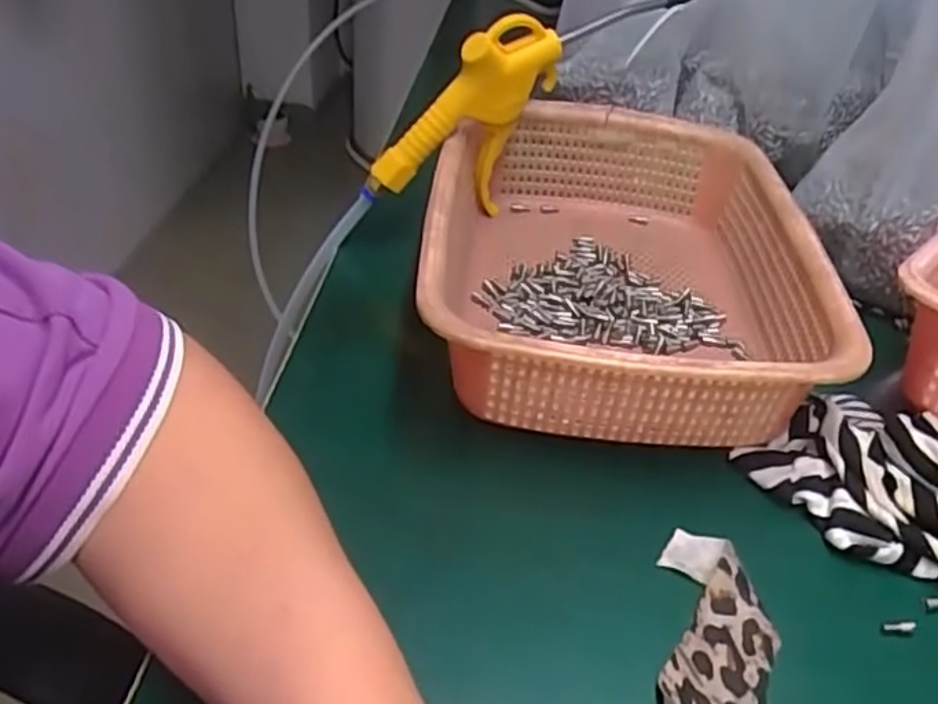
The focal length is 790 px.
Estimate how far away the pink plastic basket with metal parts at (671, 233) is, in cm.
48.1
